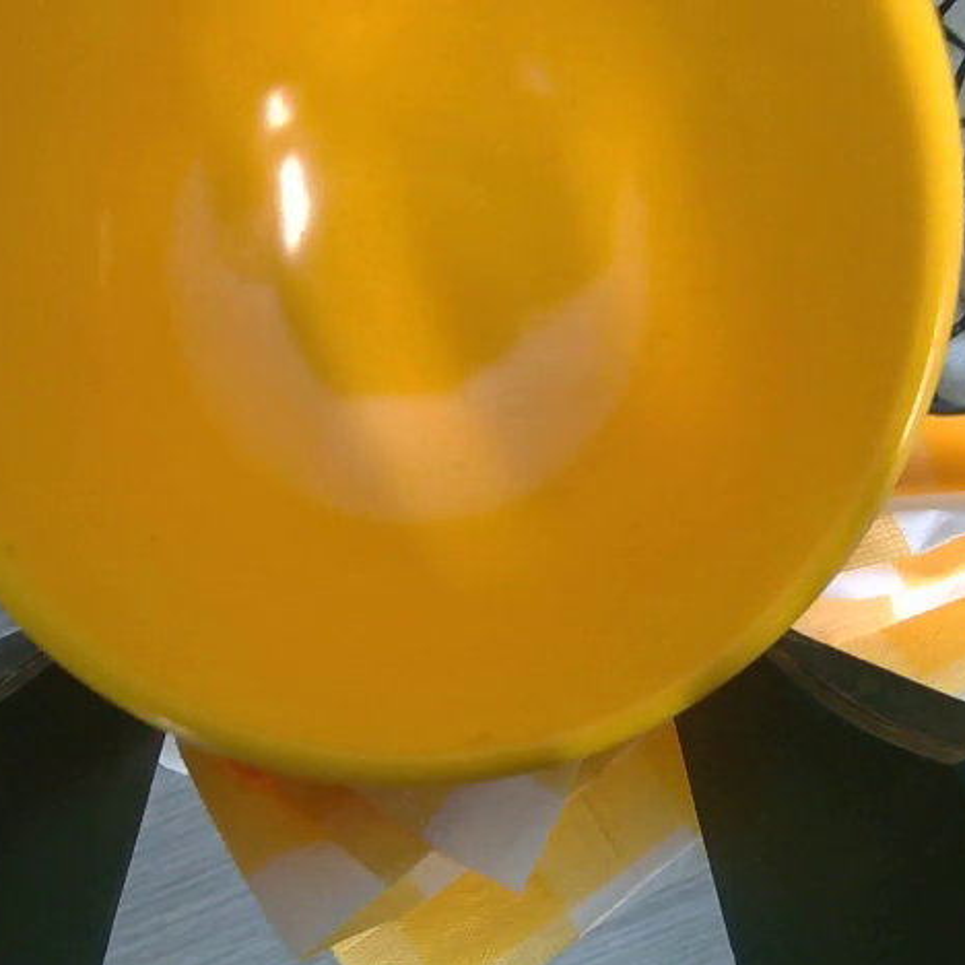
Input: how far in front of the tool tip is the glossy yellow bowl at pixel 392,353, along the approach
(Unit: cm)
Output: 1.3 cm along the approach axis.
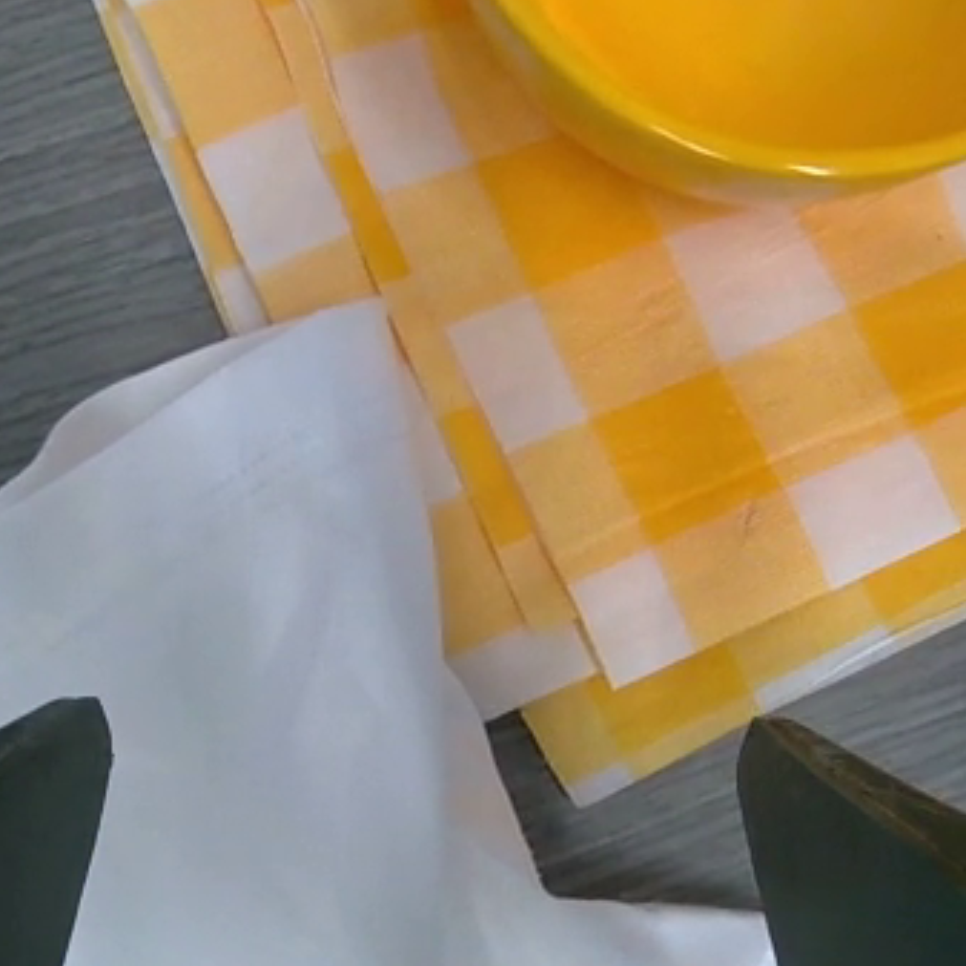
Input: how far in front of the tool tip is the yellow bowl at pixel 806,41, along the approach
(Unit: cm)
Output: 12.0 cm along the approach axis.
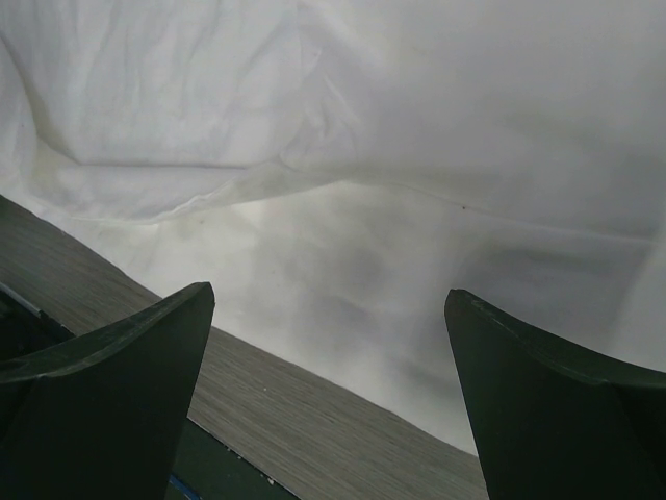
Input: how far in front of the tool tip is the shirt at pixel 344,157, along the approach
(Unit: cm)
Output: 5.7 cm along the approach axis.
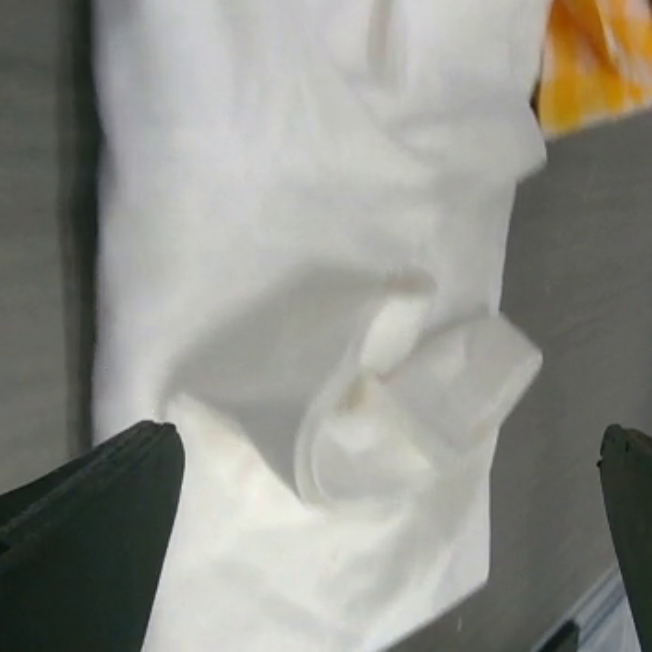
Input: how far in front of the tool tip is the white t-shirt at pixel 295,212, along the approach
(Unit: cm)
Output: 12.6 cm along the approach axis.
